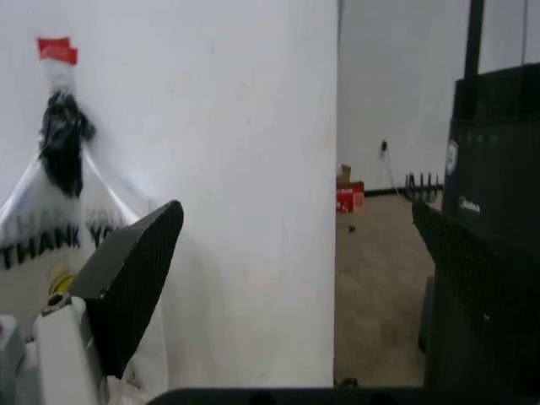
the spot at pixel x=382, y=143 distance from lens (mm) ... 2748
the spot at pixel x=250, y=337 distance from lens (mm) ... 603
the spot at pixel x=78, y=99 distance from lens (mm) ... 478
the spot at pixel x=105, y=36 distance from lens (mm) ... 472
